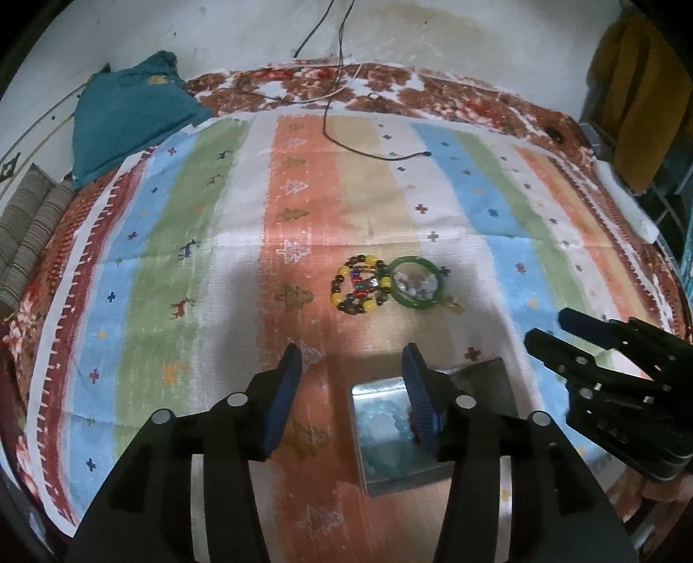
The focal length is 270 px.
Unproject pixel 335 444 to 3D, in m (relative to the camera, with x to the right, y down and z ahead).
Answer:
(-0.014, 0.141, 0.207)

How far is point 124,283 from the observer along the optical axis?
0.263 m

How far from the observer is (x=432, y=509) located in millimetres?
174

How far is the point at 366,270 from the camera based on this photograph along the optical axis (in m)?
0.315

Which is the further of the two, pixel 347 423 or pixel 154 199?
pixel 154 199

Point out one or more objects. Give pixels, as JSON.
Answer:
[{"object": "mustard garment", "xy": [637, 95]}, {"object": "pale blue bead bracelet", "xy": [381, 428]}, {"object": "white power strip", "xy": [624, 203]}, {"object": "metal tin", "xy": [368, 481]}, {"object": "striped cushion", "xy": [26, 242]}, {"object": "multicoloured bead bracelet", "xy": [359, 284]}]

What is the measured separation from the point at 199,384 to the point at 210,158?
404 mm

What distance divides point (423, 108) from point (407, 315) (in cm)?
65.4

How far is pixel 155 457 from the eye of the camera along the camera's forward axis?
43 millimetres

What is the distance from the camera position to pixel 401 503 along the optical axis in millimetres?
179

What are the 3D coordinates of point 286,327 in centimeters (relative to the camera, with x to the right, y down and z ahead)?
(-6.5, 4.2, 26.1)

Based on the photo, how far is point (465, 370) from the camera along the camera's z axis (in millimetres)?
201

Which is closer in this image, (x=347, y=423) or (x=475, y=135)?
(x=347, y=423)

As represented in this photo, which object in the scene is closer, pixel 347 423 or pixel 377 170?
pixel 347 423

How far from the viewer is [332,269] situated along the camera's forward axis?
0.311 meters

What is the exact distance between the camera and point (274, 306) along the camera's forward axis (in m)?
0.273

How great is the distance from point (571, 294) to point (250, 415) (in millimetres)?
480

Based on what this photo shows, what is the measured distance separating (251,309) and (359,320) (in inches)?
4.54
